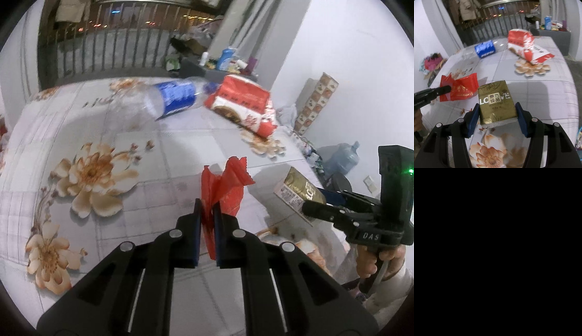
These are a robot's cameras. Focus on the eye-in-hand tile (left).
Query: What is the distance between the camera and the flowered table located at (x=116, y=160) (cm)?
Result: About 19.0 cm.
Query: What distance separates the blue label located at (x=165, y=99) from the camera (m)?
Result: About 0.228 m.
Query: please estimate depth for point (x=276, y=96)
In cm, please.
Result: About 129.3 cm.
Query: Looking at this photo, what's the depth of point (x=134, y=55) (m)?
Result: About 1.619 m.
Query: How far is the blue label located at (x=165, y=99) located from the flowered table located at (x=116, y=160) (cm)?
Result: About 11.8 cm.
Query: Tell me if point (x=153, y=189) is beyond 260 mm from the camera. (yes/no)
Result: No.
